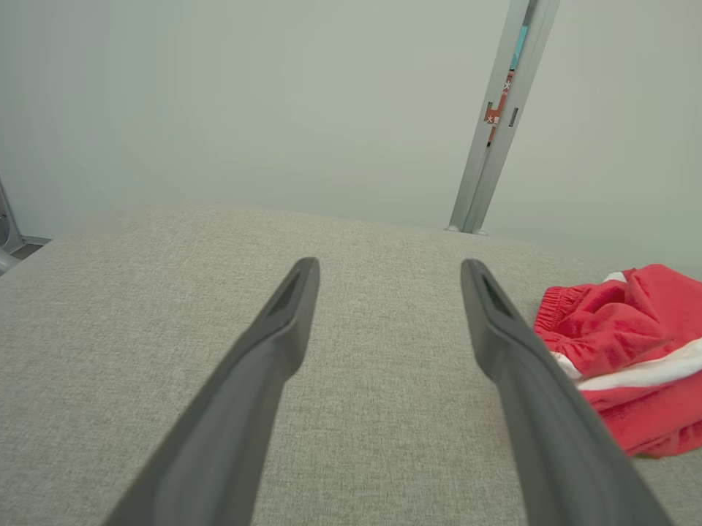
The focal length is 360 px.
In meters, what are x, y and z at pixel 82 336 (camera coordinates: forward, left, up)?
(0.258, 0.185, -0.051)

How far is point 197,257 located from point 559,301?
1.078 ft

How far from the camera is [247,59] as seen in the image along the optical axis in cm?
62.4

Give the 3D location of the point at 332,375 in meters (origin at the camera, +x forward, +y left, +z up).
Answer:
(0.243, 0.012, -0.075)

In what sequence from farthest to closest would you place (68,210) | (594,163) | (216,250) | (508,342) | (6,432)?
1. (68,210)
2. (594,163)
3. (216,250)
4. (6,432)
5. (508,342)

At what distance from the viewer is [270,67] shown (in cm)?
62.9

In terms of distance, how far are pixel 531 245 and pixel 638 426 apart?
299 mm

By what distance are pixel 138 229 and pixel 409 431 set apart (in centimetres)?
34.1

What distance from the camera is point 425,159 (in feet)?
2.298

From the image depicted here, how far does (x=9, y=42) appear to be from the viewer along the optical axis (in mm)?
627

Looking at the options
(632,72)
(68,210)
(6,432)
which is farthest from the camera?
(68,210)

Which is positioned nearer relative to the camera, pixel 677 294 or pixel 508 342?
pixel 508 342

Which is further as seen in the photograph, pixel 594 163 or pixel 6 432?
pixel 594 163

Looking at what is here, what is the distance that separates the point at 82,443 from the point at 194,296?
12.4 centimetres

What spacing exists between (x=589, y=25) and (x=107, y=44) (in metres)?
0.837

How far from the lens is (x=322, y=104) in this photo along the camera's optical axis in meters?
0.657

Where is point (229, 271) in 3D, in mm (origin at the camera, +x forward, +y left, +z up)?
(330, 108, -7)

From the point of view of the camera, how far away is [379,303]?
1.010 ft

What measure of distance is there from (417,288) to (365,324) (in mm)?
71

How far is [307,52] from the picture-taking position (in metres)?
0.612

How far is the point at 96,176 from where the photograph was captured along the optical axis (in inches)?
29.88

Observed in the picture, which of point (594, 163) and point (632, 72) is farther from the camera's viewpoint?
point (594, 163)

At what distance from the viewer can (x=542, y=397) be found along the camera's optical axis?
0.062m
